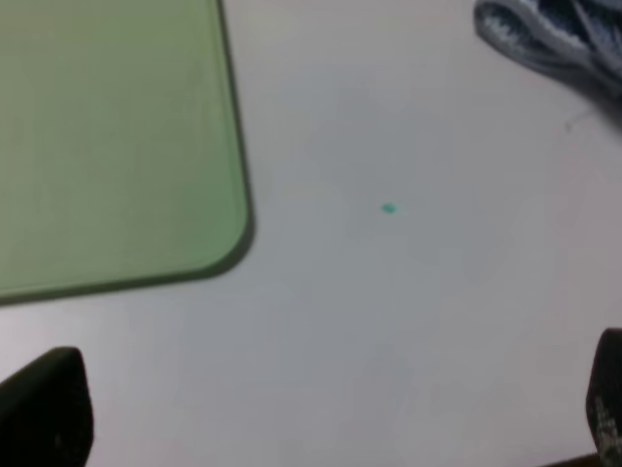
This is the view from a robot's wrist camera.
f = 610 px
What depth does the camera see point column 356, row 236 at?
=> 353mm.
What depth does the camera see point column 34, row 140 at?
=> 350mm.
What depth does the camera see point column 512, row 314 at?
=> 347mm.
